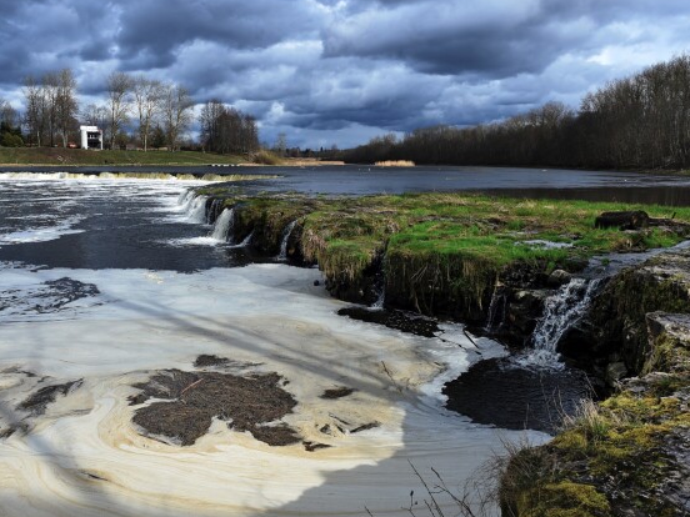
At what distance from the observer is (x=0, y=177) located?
63863 millimetres

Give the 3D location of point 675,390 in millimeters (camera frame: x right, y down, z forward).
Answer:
(2893, 1154, 4671)

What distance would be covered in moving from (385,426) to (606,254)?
26.0ft

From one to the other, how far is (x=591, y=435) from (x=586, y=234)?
11697mm

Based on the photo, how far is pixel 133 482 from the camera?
5.57 meters

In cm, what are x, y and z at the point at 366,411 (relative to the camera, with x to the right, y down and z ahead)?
(29, 204, 728)

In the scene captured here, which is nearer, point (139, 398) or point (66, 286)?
point (139, 398)

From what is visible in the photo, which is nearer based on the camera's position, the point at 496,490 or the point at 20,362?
the point at 496,490

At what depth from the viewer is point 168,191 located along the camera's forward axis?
154 feet

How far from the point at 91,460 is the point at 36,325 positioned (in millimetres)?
5855

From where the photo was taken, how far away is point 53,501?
5241 mm

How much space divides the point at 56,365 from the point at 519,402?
22.9ft

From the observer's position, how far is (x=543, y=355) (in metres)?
9.32

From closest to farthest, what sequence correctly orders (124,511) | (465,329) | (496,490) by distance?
(496,490) → (124,511) → (465,329)

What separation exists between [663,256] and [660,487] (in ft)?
27.4

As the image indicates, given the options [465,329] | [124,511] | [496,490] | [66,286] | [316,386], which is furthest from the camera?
[66,286]

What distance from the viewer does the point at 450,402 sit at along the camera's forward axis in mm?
7627

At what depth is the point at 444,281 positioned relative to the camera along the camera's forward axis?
11.6 meters

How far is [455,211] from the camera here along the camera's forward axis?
64.1 feet

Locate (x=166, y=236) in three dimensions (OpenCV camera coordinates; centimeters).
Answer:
(-739, -91, 2325)

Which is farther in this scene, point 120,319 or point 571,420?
point 120,319

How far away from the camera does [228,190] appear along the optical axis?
3466 centimetres

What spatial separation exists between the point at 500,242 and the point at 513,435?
718cm
